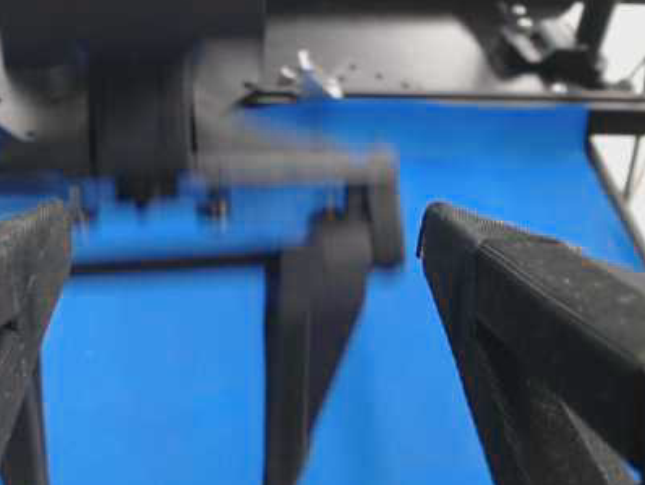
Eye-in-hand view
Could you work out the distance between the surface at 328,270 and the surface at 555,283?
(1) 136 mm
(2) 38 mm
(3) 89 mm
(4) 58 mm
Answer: 1
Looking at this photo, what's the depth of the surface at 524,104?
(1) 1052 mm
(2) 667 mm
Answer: 2
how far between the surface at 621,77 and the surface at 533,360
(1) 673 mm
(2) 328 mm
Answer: 1
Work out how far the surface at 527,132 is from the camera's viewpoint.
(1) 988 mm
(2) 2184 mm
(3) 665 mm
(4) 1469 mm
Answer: 3
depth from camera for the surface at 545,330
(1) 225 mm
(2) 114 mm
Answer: 2
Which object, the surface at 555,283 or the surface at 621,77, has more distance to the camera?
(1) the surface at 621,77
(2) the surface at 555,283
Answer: 1
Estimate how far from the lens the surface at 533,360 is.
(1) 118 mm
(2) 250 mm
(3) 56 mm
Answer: 1
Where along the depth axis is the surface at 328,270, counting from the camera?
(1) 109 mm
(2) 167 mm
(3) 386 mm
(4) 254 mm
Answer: 4
